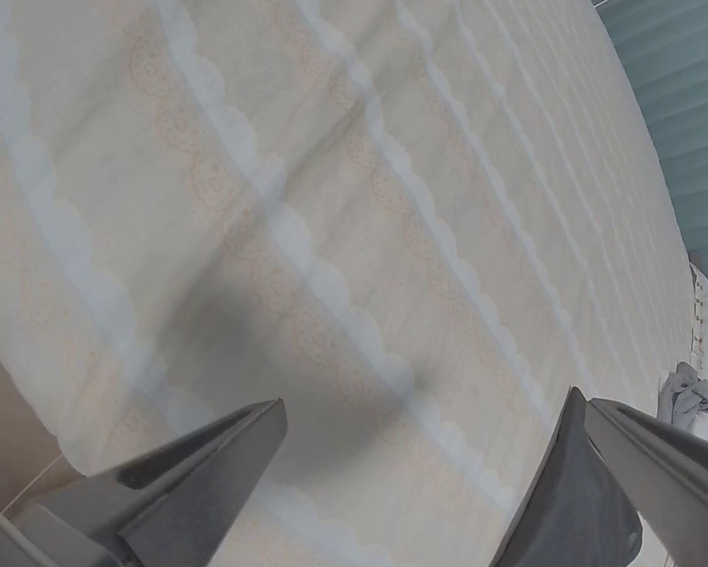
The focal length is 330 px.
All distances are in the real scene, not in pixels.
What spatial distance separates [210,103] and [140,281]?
7.7 centimetres

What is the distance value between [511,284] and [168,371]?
0.685 feet

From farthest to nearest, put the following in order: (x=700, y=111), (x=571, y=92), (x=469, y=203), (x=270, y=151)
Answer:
1. (x=700, y=111)
2. (x=571, y=92)
3. (x=469, y=203)
4. (x=270, y=151)

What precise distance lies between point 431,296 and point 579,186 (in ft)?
0.89

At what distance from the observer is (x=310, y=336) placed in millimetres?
142

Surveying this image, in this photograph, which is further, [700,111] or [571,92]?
[700,111]

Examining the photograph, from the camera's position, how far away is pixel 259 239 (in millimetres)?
134

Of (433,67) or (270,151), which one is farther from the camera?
(433,67)

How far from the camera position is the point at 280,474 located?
0.13 metres

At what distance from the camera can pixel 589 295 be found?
0.29 meters

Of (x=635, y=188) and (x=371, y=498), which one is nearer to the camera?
(x=371, y=498)

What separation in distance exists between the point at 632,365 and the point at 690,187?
4.624 ft

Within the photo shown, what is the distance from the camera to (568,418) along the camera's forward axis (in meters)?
0.23

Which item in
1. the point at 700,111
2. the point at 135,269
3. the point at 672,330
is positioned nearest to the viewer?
the point at 135,269

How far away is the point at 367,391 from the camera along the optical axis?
0.15 metres

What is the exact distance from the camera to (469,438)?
0.18 meters

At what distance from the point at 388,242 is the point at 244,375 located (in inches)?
3.61

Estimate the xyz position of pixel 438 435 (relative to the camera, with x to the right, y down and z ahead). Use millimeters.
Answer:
(43, 86, 171)

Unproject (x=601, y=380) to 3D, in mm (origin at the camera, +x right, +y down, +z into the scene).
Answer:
(265, 116, 288)

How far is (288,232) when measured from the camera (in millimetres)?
141

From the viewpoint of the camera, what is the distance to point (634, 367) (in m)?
0.36

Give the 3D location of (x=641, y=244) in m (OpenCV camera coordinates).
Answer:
(0.521, -0.061, 0.446)

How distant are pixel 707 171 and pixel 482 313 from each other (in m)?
1.68
